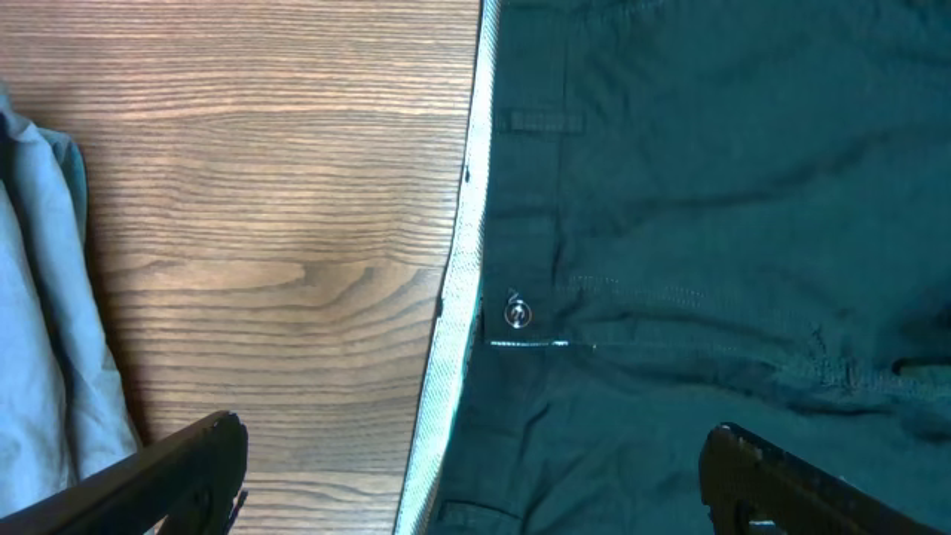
If the jaws kept going straight ahead, would they pass within 4 cm of the pale waistband at (453, 327)? Yes or no?
no
Should the hand be moved left or right to match up with the button at (517, 312)?
The lateral correction needed for the button at (517, 312) is to the right.
Tell me whether the jaws would still fall short of the button at (517, 312) once pushed 7.5 cm along their axis. Yes or no?
yes
Let me know the depth of the pale waistband at (453, 327).
The distance from the camera to the pale waistband at (453, 327) comes out to 28.5 cm.
